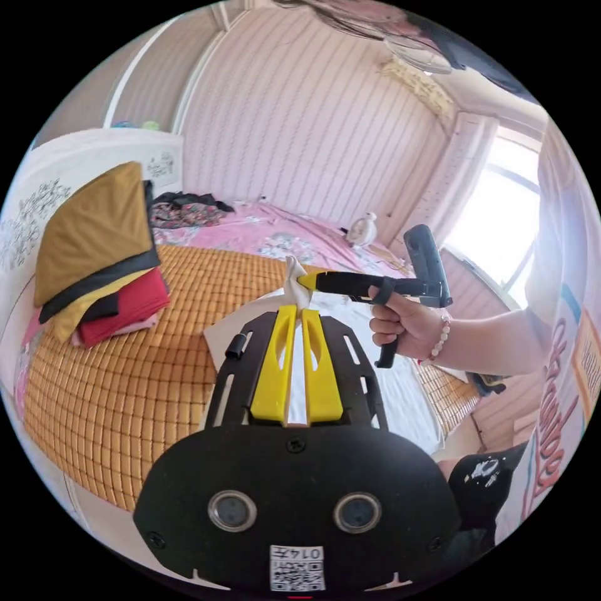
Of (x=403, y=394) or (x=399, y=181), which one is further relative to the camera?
(x=399, y=181)

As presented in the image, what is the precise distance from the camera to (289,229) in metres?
1.139

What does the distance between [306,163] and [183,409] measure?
1.914 metres

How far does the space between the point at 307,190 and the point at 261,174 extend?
0.469m

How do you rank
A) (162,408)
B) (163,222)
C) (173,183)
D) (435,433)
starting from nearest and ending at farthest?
1. (162,408)
2. (435,433)
3. (163,222)
4. (173,183)

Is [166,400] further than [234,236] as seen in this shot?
No

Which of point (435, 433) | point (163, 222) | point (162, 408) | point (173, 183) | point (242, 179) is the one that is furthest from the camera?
point (242, 179)

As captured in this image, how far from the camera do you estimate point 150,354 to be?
0.291 meters

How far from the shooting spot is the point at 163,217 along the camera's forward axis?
679 millimetres

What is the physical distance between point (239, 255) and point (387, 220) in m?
1.989

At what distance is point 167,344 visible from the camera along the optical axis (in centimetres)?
32.5

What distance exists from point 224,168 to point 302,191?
2.592 feet

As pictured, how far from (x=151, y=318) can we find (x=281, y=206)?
1.659 metres

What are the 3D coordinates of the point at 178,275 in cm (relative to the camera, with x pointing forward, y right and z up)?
(49.0, -40.7, 10.3)

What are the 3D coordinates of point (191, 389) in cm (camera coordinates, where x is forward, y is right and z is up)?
(28.1, -21.7, -16.0)

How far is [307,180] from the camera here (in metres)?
1.471

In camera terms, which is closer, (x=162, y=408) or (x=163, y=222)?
(x=162, y=408)

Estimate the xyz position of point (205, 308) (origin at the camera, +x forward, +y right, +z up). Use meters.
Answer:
(0.433, -0.263, -0.006)

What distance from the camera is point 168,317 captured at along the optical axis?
1.225 ft

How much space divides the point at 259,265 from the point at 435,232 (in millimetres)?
1920

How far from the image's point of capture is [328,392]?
67 mm

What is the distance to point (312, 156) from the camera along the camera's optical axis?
1.306m

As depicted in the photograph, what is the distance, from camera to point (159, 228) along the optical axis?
0.650 metres
